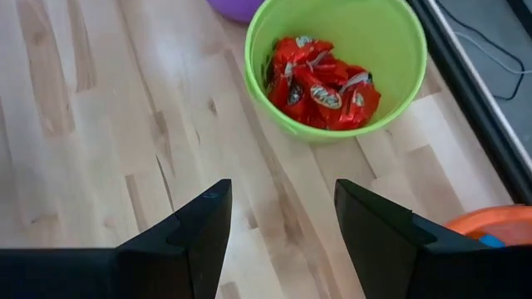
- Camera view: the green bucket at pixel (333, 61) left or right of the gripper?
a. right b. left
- a
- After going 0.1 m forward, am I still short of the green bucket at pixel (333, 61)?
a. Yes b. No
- a
